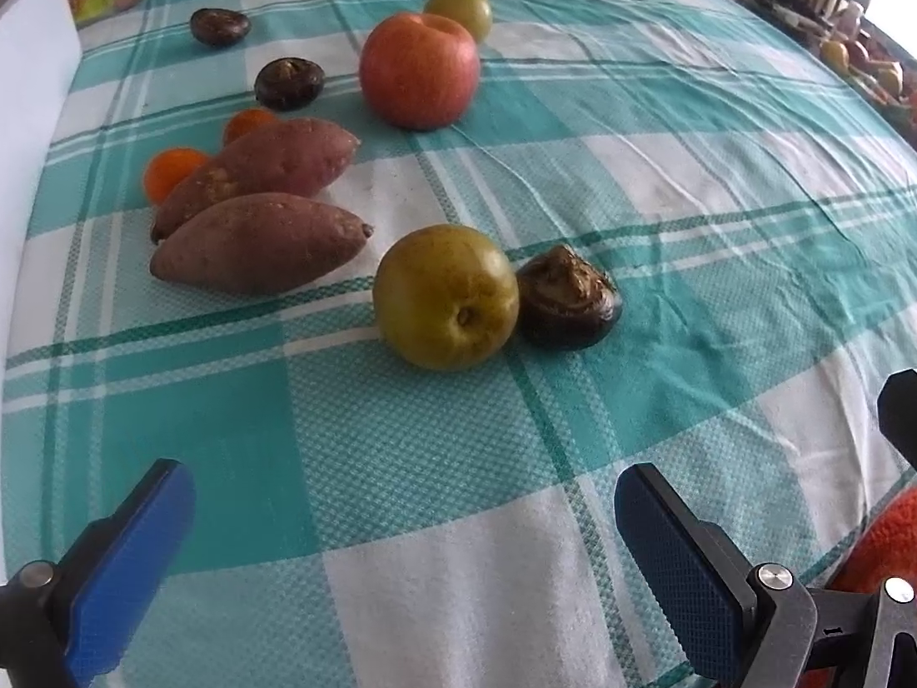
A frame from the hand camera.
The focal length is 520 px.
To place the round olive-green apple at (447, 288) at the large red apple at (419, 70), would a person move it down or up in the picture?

up

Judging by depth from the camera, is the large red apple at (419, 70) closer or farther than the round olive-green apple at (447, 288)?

farther

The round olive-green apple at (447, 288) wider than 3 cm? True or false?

true

